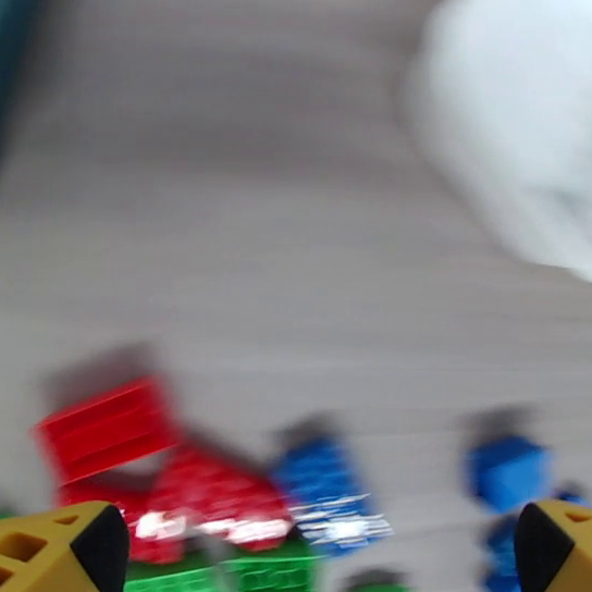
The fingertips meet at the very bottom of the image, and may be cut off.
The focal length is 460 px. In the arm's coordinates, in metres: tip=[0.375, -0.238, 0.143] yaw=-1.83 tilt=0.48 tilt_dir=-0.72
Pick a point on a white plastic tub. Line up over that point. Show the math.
White plastic tub: at (566, 111)
Going straight down, the gripper lands at: (250, 404)
Gap right in the picture ≈ 0.204 m
Gap up in the picture ≈ 0.180 m
Picture right, in the arm's axes = (cos(yaw), sin(yaw)) = (cos(-1.83), sin(-1.83)) = (-0.256, -0.967)
Picture up, in the arm's axes = (-sin(yaw), cos(yaw)) = (0.967, -0.256)
Move = gap right · picture right + gap up · picture up = 0.204 · (-0.256, -0.967) + 0.180 · (0.967, -0.256) = (0.122, -0.243) m
New position = tip + move = (0.375, -0.238) + (0.122, -0.243) = (0.497, -0.481) m
Distance to move = √(0.122² + (-0.243)²) = 0.272 m
Lined up before the move (within 0.02 m)? 0.272 ≥ 0.02, so no
